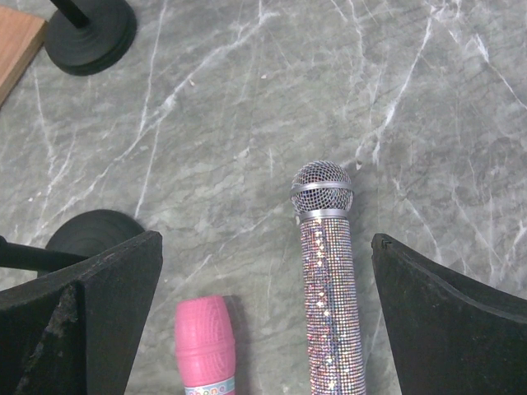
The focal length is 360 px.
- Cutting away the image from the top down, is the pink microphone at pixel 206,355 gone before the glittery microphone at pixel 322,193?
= no
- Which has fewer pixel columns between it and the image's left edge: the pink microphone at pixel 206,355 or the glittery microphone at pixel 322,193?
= the pink microphone
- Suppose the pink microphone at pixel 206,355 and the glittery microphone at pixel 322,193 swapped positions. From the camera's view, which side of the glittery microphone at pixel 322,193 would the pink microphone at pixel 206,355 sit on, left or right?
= right
